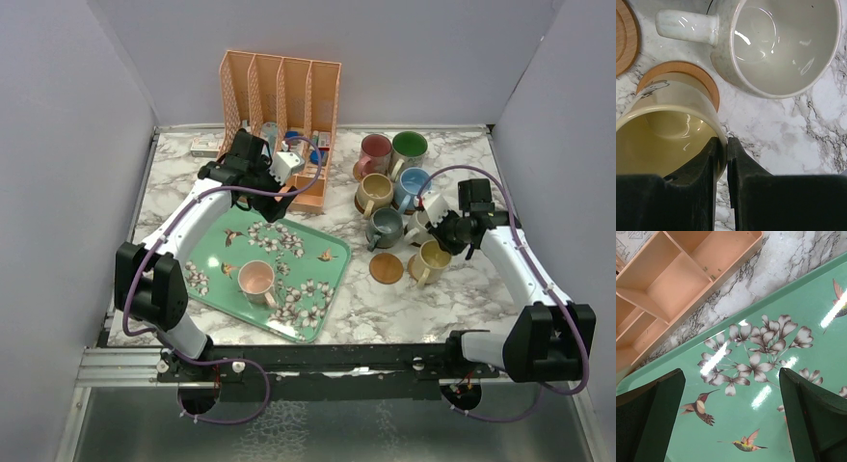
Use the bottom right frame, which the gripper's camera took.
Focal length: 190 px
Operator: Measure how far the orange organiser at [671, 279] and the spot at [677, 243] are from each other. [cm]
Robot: 6.9 cm
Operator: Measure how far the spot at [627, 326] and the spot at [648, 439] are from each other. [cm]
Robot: 23.8 cm
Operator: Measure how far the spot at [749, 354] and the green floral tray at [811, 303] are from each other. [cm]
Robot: 11.5 cm
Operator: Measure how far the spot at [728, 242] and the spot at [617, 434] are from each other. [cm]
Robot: 26.1 cm
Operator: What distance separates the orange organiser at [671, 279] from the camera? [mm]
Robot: 256 mm
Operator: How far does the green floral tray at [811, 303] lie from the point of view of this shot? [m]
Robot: 0.261 m
